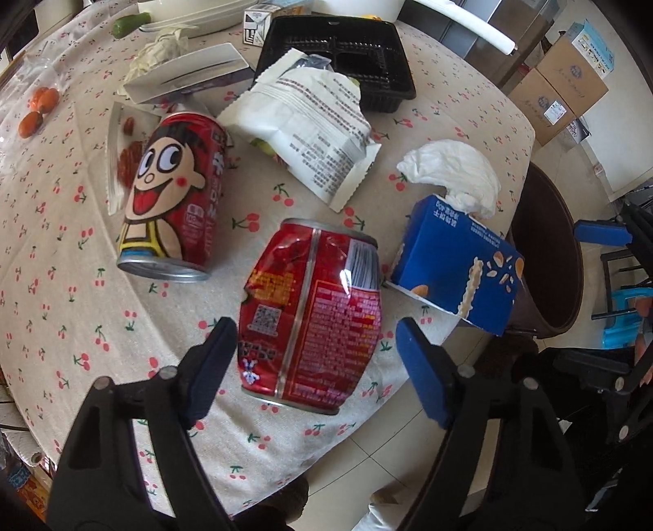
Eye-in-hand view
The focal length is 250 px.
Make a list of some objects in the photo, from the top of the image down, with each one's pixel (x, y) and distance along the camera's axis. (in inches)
white open box: [220, 65]; 4.7 in
white snack packet: [312, 119]; 5.0 in
white snack packet: [145, 122]; 5.1 in
crumpled white tissue: [472, 186]; 4.9 in
red can: [167, 231]; 3.6 in
blue cardboard box: [447, 260]; 4.9 in
red can: [310, 320]; 4.2 in

